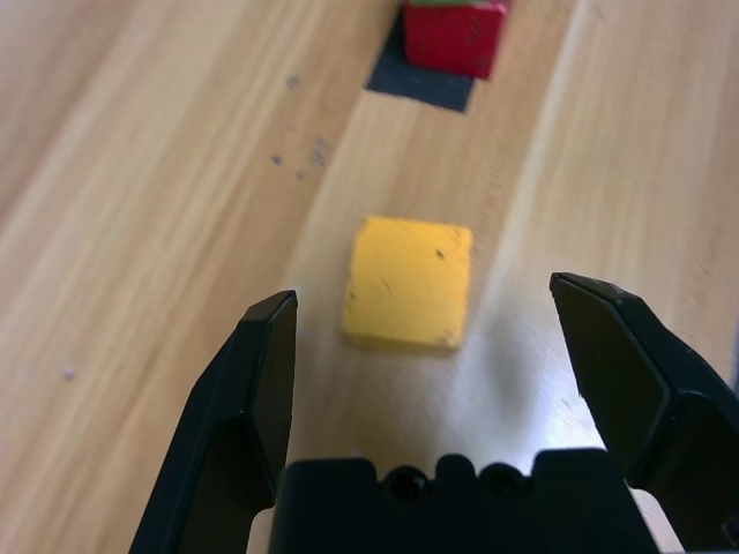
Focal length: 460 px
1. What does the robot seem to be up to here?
It seems to be lining up its open gripper to pick up a yellow block.
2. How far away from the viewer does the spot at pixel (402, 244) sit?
17.6 cm
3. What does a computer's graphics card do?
It processes and renders the images that are shown on the screen.
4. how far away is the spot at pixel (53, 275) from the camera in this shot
21.1 cm
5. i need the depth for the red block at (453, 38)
19.8 cm
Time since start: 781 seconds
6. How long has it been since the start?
It has been 781 seconds since the start.
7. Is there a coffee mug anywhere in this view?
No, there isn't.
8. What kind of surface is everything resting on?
A light wood-grain surface.
